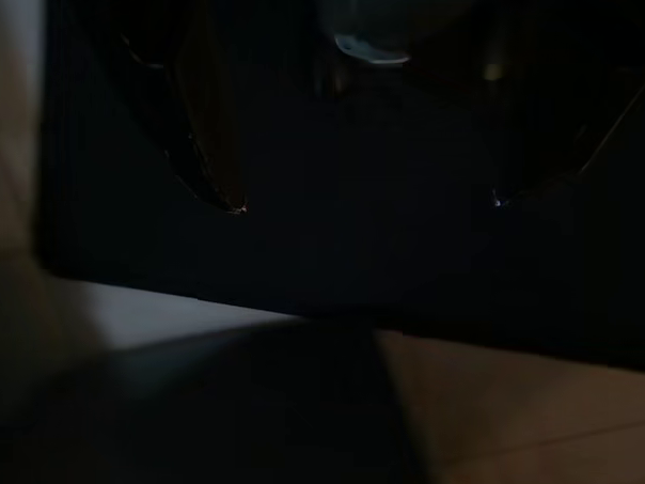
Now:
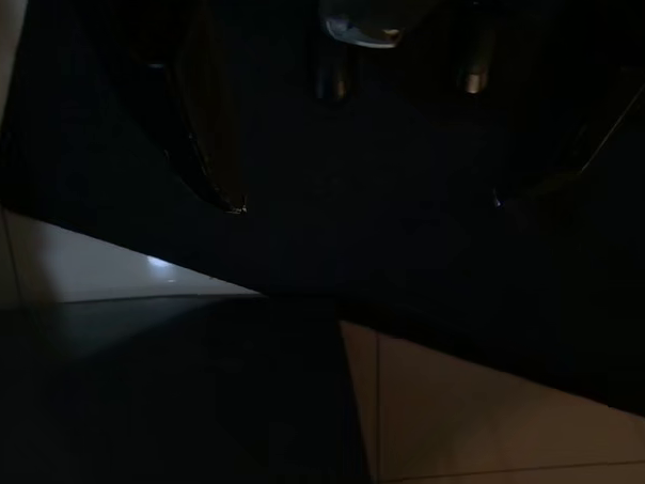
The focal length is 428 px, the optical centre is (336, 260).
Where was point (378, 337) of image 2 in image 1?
[411, 338]
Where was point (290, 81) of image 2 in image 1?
[299, 115]
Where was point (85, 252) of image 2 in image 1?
[128, 303]
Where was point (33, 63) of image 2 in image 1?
[52, 134]
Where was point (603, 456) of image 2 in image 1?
[635, 418]
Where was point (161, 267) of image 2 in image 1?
[200, 306]
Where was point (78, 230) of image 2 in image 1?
[118, 283]
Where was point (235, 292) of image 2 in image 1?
[272, 318]
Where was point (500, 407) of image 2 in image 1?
[533, 386]
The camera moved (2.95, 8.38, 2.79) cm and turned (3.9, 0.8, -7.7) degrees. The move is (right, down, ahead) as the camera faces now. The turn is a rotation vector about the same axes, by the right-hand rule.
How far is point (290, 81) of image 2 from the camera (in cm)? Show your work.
Same point in image 1: (299, 115)
Lens distortion: small
With the camera's turn undone = (299, 115) rotated by (-3.9, -0.8, 7.7) degrees = (311, 143)
Disparity in y = 143 - 81 = 62 px
Pixels from centre = 143 - 260 = -117 px
Depth = (focal length * move down - pixels from centre * move ahead) / disparity = (428 * 8.38 - (-117) * 2.79) / 62 = (3586.64 - (-326.43)) / 62 = 3913.07 / 62 = 63.1 cm
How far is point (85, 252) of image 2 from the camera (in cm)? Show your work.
Same point in image 1: (128, 303)
Lens distortion: small
With the camera's turn undone = (128, 303) rotated by (-3.9, -0.8, 7.7) degrees = (113, 304)
Disparity in y = 304 - 252 = 52 px
Pixels from centre = 304 - 260 = 44 px
Depth = (focal length * move down - pixels from centre * move ahead) / disparity = (428 * 8.38 - 44 * 2.79) / 52 = (3586.64 - 122.76) / 52 = 3463.88 / 52 = 66.6 cm
